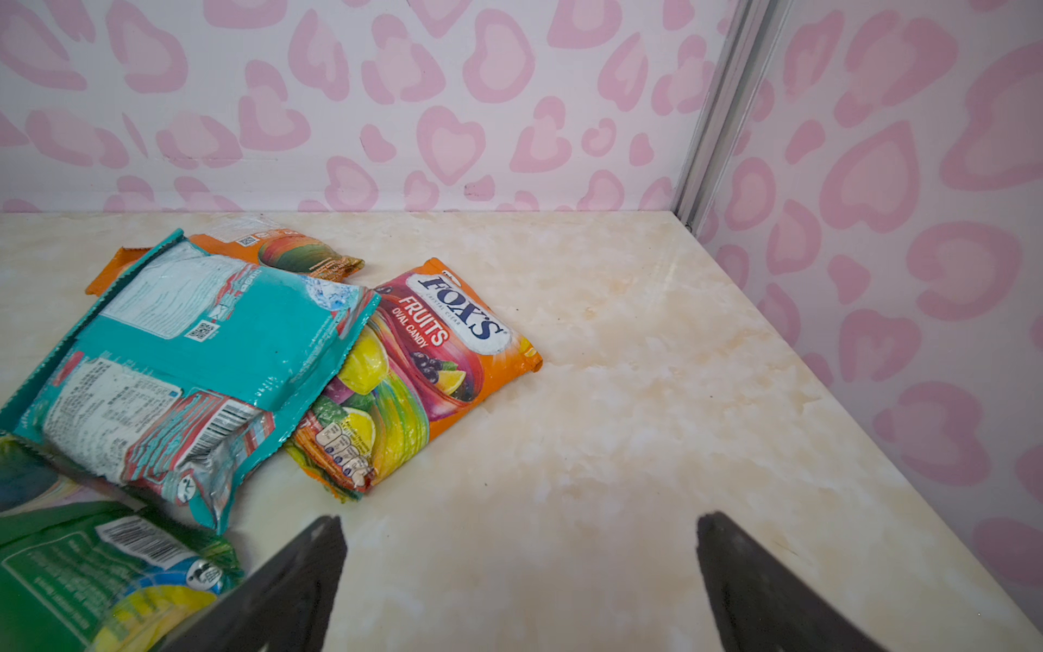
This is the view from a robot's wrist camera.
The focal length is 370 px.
In 'from the camera, the green packet @ <106, 571> is on the ___ of the orange packet @ <436, 351>', which option is correct, right or left?
left
If the green packet @ <106, 571> rolls and bumps the orange packet @ <436, 351>, does the orange packet @ <436, 351> get pushed left or right as the camera sees it?
right
Cropping slivers off the image's upper edge, which object is lost sooner, the orange packet @ <436, 351> or the green packet @ <106, 571>?
the orange packet
